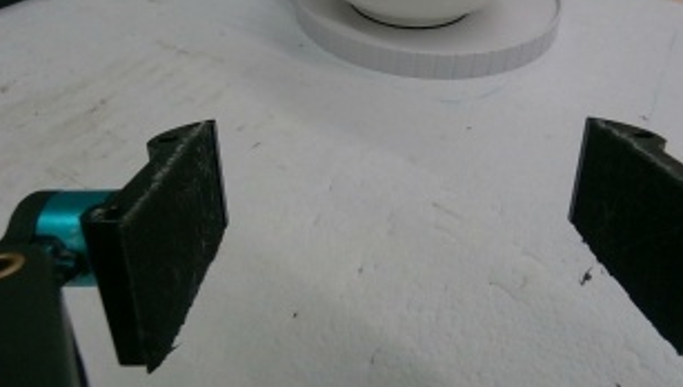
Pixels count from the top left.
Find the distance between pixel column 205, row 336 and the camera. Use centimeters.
15.4 cm.
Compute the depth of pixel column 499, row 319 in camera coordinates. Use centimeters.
15.6 cm.
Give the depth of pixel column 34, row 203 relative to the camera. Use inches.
3.4 in.
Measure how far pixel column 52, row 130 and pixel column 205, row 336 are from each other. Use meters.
0.138 m.
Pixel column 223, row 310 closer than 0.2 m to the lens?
Yes.
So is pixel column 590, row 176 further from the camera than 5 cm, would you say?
Yes.
